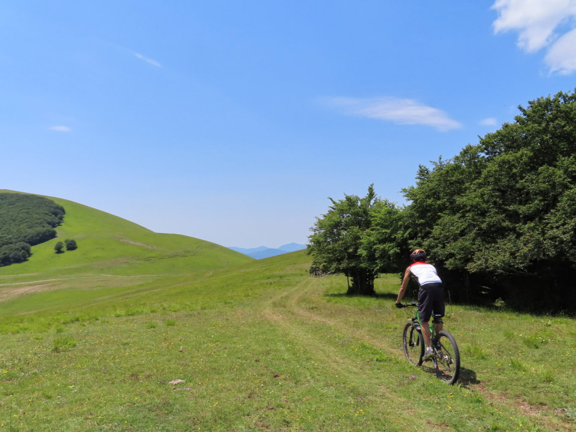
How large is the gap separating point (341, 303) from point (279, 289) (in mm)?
19888

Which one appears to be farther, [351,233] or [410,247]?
[351,233]

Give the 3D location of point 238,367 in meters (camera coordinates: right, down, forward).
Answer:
(-1.86, 5.65, 12.17)

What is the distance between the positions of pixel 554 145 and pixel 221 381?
108 feet

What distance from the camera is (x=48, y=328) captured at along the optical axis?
2416cm

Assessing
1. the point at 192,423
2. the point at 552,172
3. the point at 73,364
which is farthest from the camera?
the point at 552,172

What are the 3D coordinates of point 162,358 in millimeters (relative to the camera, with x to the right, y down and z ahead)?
(-5397, 6121, 13969)

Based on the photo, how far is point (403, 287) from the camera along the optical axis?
1041 cm

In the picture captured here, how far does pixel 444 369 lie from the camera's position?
10055 millimetres

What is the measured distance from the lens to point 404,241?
39.3 metres

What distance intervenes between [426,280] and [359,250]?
32264mm

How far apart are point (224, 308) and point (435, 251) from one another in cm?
2190

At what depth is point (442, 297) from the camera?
32.3 feet

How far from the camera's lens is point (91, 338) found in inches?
756

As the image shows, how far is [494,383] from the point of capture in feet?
30.0

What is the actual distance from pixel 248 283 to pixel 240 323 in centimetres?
4349

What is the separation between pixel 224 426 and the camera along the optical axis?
23.9 ft

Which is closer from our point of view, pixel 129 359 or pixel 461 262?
pixel 129 359

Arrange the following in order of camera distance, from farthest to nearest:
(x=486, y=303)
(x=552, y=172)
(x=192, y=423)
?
1. (x=486, y=303)
2. (x=552, y=172)
3. (x=192, y=423)

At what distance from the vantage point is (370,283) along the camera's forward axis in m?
45.0

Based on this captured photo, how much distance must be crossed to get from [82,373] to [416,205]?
116 feet

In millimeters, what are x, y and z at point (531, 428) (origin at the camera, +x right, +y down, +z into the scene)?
(4804, 4193, 6426)

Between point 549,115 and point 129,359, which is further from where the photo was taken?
point 549,115
